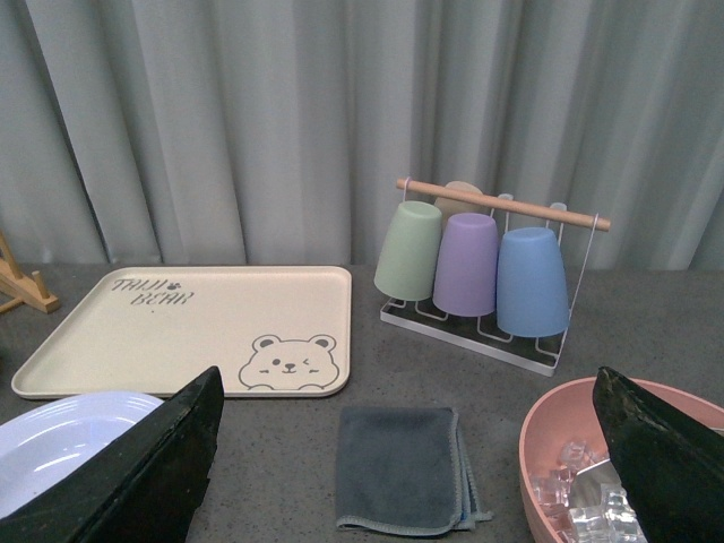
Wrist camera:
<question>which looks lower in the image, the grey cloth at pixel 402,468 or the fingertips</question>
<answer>the grey cloth at pixel 402,468</answer>
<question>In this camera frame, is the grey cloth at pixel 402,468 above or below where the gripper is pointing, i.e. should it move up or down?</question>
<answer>down</answer>
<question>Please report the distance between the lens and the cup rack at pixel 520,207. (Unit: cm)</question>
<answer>50.3 centimeters</answer>
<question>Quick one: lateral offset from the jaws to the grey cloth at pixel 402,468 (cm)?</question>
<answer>2.7 centimeters to the right</answer>
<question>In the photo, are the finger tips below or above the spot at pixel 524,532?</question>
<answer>above</answer>
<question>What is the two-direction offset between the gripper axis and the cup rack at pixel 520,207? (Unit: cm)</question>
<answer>16.7 centimeters to the right and 11.5 centimeters down</answer>
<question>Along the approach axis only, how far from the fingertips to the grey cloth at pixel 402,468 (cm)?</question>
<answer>18.7 centimeters</answer>
